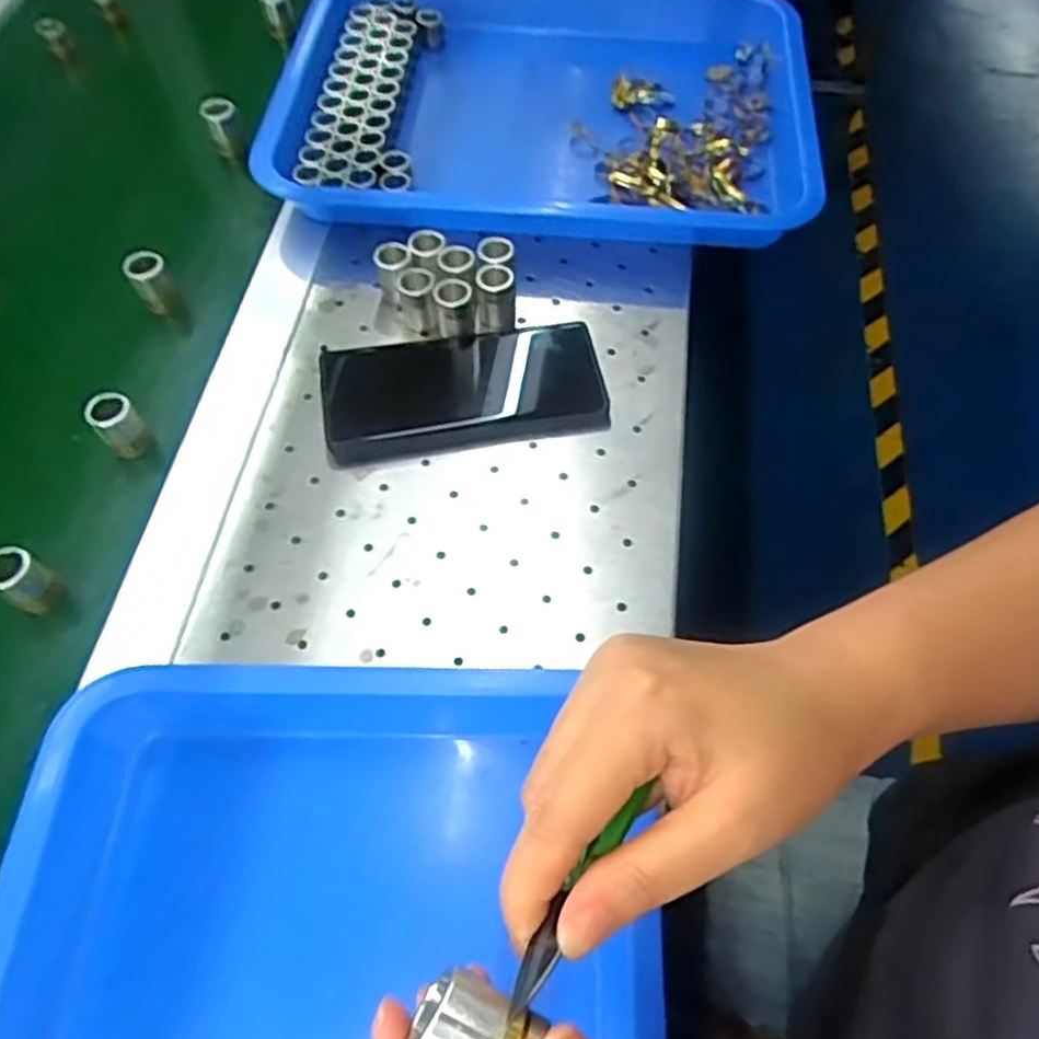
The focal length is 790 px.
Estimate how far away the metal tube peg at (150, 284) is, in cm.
50.3
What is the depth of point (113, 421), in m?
0.439
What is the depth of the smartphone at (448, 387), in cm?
47.3
